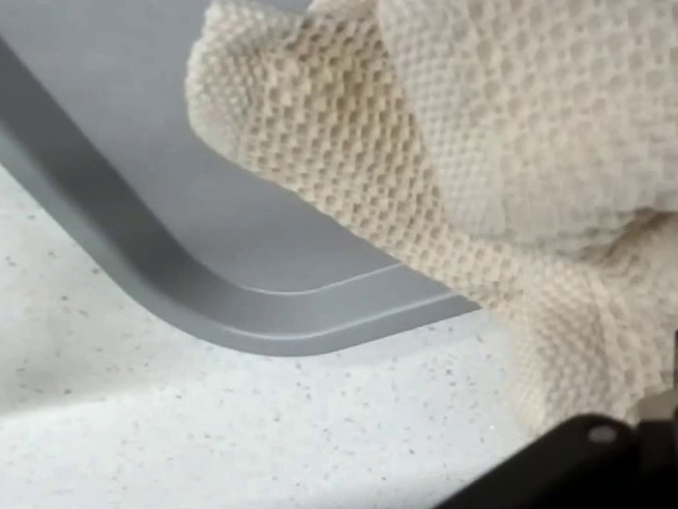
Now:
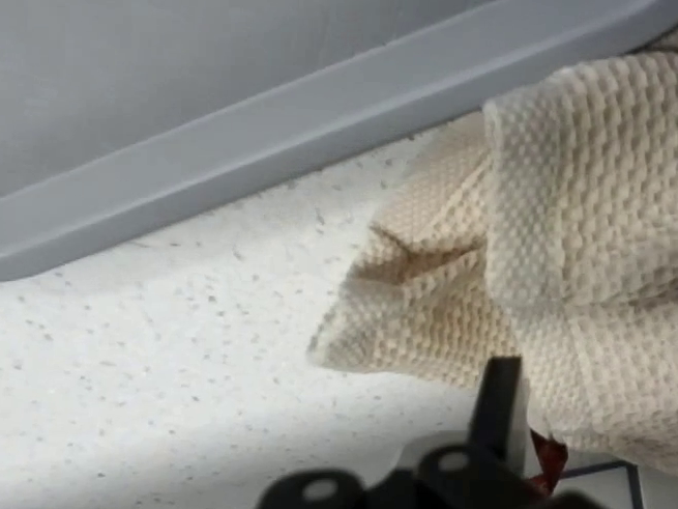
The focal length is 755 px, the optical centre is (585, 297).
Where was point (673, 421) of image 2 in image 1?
moved
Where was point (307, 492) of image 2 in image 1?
on the gripper
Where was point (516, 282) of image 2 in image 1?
moved
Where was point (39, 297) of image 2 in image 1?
[313, 364]
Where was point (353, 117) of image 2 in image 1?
hidden
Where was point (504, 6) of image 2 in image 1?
out of view
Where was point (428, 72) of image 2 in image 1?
hidden
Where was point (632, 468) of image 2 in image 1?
out of view
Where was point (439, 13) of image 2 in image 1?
out of view
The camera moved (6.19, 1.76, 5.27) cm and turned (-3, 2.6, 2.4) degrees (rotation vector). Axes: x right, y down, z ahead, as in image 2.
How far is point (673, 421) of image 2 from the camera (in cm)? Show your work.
Match in image 1: it moved, so can't triangulate
Estimated depth: about 23.4 cm
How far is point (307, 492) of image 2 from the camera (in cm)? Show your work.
Match in image 1: it moves with the camera, so can't triangulate
Estimated depth: about 10.6 cm
